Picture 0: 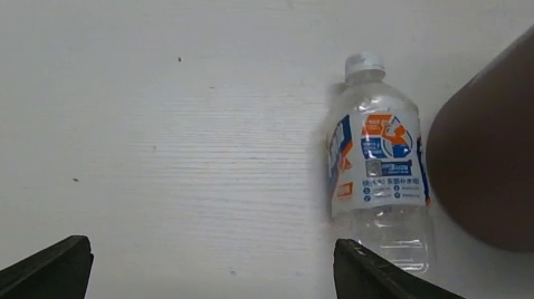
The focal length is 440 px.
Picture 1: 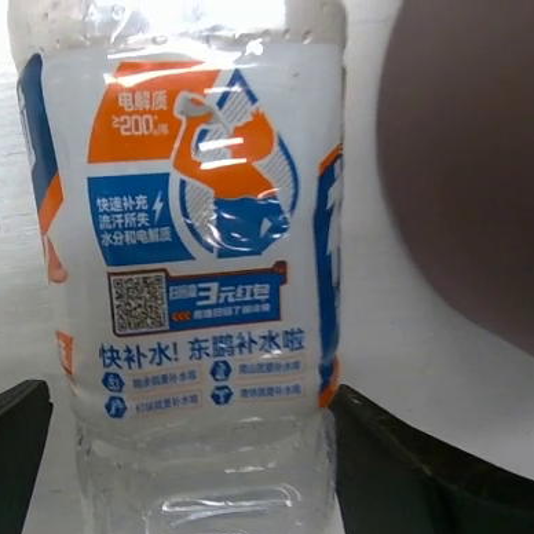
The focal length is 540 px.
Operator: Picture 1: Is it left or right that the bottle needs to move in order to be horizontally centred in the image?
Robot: Right
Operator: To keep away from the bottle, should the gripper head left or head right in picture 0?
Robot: Left
